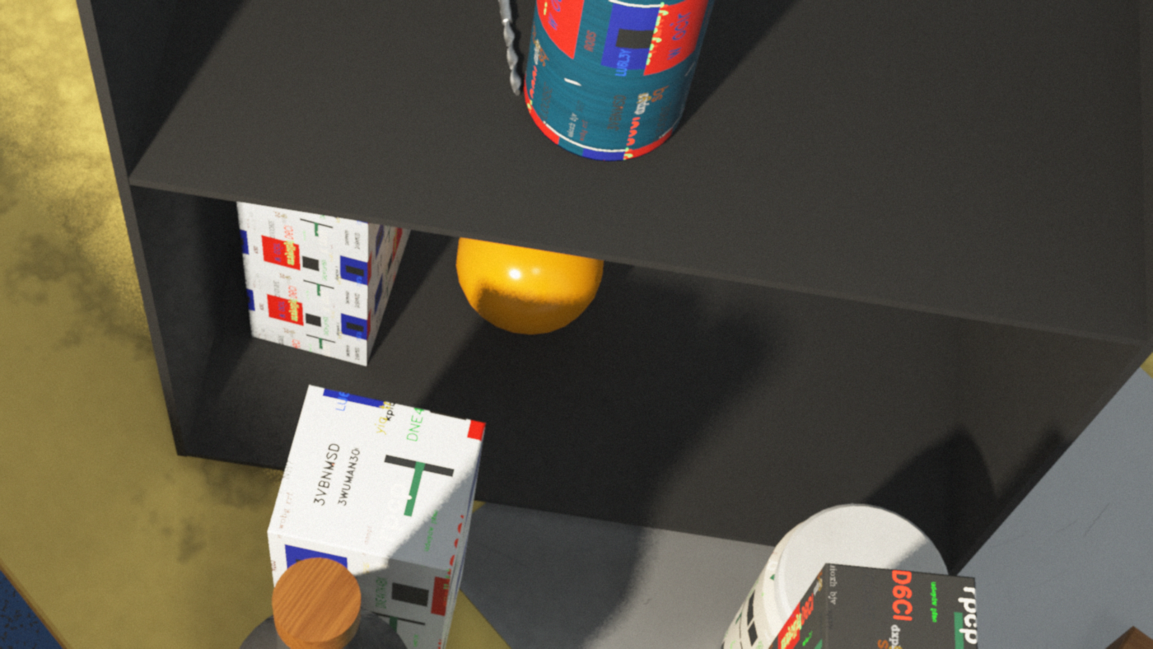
In this image, is the spot at (1139,342) over 20 in away from the camera? yes
In this image, is the spot at (11,270) over 60 in away from the camera? no
In this image, is the spot at (786,604) over 70 in away from the camera? no
